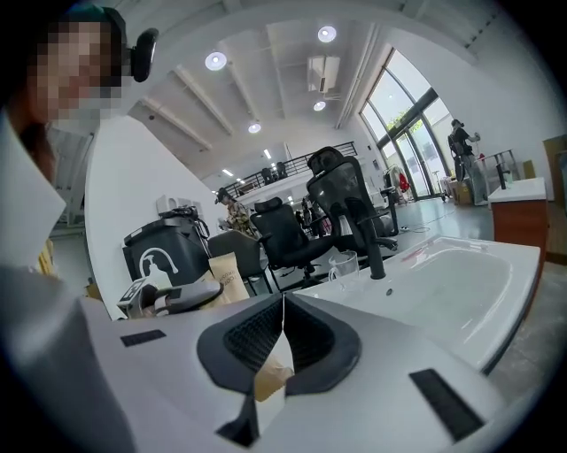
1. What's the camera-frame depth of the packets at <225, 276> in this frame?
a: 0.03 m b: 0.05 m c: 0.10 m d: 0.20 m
d
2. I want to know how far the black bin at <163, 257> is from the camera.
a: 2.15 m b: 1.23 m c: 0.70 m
c
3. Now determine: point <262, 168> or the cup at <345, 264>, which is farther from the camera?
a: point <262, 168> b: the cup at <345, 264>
a
